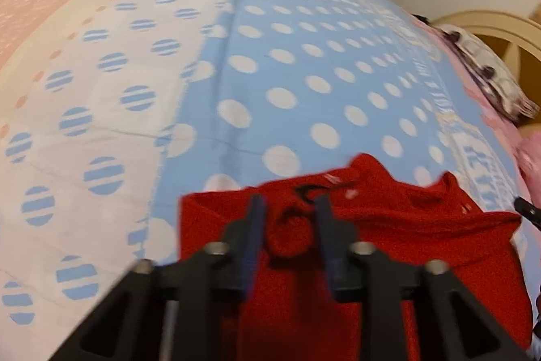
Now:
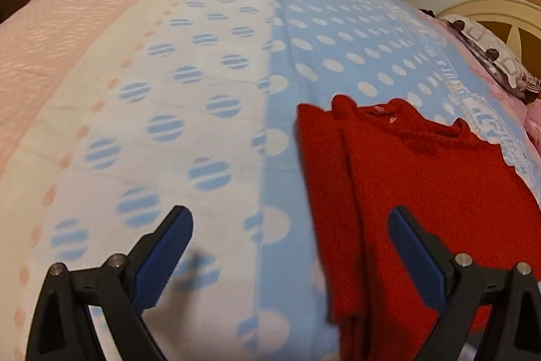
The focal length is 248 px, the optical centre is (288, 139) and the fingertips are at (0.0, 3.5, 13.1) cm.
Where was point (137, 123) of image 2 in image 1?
[14, 195]
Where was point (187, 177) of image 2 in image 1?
[55, 279]
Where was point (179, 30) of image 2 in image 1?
[88, 48]
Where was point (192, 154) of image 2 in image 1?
[59, 249]
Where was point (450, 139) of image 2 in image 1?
[431, 215]
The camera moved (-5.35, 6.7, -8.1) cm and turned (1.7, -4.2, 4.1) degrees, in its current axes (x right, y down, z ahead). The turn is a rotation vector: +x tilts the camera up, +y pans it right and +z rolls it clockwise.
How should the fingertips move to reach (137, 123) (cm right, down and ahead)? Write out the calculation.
In image 1: (14, 195)
Lens distortion: too large to triangulate
Estimated depth ≈ 17.6 cm
Right of the camera ≈ -12.4 cm
Down from the camera ≈ -1.3 cm
From the fingertips = (right, down, depth) - fingertips = (-12.4, -1.3, 17.6) - (0.0, 3.5, 13.1) = (-12.4, -4.8, 4.5) cm
Between the fingers? no
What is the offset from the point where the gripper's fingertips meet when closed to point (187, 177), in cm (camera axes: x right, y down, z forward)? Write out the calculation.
In image 1: (55, 279)
Lens distortion: too large to triangulate
Estimated depth ≈ 16.5 cm
Right of the camera ≈ -7.1 cm
Down from the camera ≈ 2.7 cm
From the fingertips = (right, down, depth) - fingertips = (-7.1, 2.7, 16.5) - (0.0, 3.5, 13.1) = (-7.1, -0.8, 3.4) cm
Between the fingers? no
